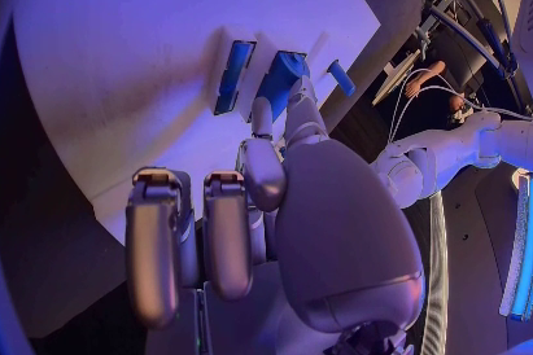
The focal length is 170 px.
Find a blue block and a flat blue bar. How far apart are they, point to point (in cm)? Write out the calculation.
Blue block: at (280, 80), depth ≈ 12.7 cm
Flat blue bar: at (234, 77), depth ≈ 11.4 cm
Gap across the image ≈ 3.2 cm
Depth gap = 12.7 - 11.4 = 1.3 cm
Straight-line distance = √(gap across the image² + depth gap²) = √(3.2² + 1.3²) = 3.5 cm
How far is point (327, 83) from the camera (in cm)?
27.9
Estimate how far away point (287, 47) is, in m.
0.126
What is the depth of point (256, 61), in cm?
11.8
